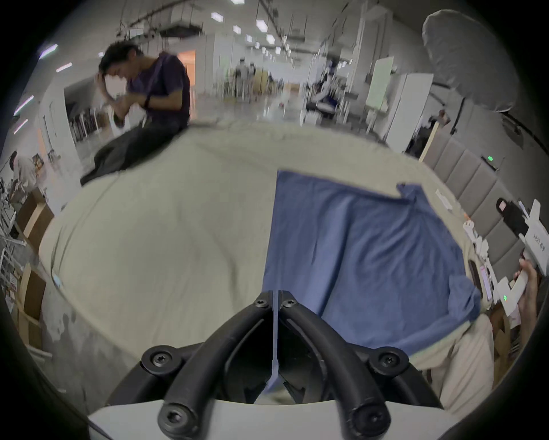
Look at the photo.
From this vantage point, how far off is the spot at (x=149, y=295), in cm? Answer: 18.8
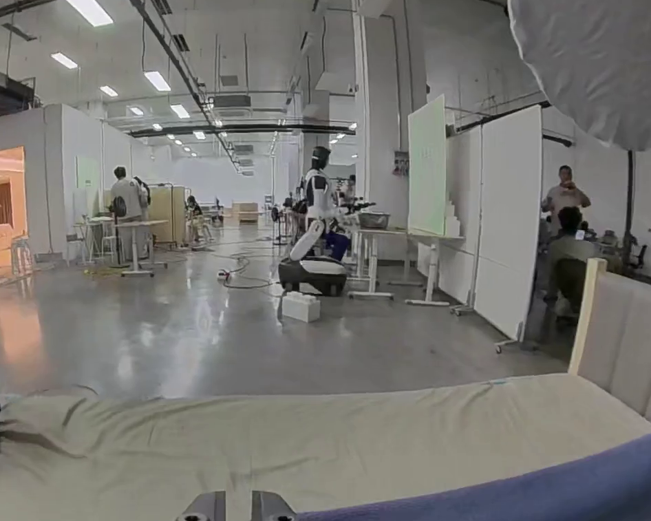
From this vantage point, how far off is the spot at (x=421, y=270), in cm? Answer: 522.1
